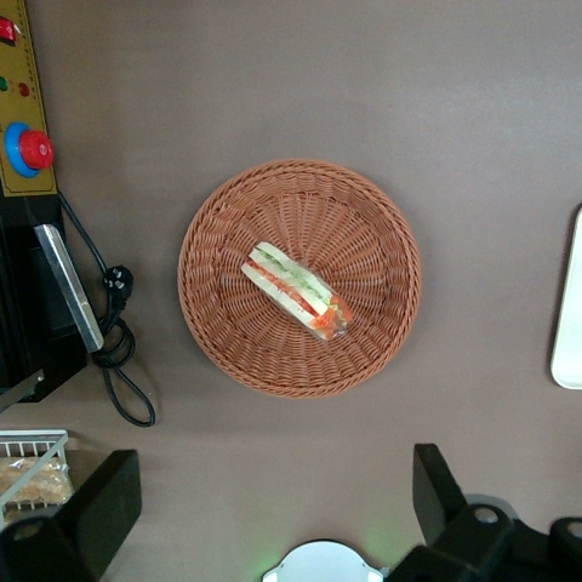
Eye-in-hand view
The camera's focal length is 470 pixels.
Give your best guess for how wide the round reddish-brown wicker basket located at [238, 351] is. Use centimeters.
Best guess: 29.1 centimeters.
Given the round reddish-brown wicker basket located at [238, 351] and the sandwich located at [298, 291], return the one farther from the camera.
The round reddish-brown wicker basket.
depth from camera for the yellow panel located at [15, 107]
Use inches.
Around 19.7 inches.
